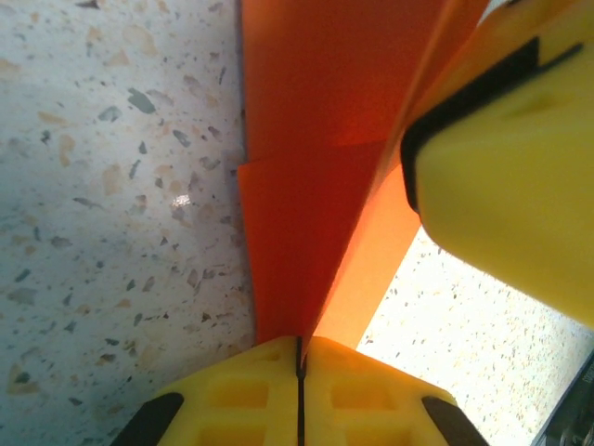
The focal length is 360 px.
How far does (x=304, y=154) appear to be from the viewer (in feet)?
0.255

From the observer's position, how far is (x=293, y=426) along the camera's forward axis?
0.055m

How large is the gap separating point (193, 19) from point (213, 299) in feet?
0.187

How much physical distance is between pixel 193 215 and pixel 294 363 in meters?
0.037

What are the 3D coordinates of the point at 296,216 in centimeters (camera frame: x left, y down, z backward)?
(0.0, -0.1, -8.0)

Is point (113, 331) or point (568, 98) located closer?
point (568, 98)

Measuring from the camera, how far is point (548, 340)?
25.1cm

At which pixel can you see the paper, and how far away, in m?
[297,233], 0.081 m

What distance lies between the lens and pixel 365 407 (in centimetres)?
6.8

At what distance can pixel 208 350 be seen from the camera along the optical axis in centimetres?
8.2

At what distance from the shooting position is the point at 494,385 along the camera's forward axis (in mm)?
199

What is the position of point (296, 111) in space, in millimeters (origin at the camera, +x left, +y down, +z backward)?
(0, -23, -76)

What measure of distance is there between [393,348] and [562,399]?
0.280m

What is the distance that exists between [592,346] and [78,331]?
440 millimetres

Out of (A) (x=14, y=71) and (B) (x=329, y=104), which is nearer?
(A) (x=14, y=71)

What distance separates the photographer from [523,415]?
24.3 centimetres

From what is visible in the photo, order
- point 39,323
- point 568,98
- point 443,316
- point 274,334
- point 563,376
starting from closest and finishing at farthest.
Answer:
point 568,98
point 39,323
point 274,334
point 443,316
point 563,376

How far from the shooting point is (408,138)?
52mm
